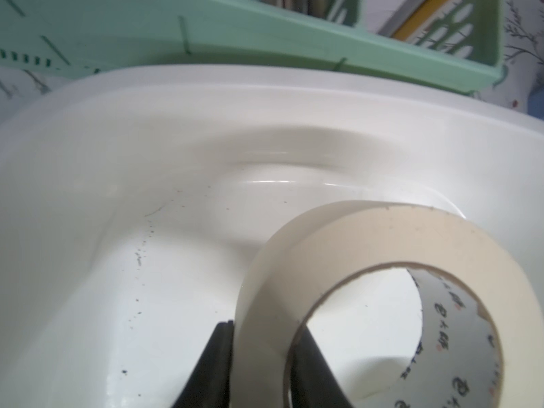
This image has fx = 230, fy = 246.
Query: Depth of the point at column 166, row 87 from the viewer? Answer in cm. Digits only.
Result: 8.4
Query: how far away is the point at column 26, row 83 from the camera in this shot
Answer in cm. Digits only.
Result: 15.0
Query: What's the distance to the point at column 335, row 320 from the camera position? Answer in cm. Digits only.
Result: 18.5
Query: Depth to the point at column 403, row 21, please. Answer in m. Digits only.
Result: 0.154
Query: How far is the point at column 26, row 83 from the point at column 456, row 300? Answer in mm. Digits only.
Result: 283
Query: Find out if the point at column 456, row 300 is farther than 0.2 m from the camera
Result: no
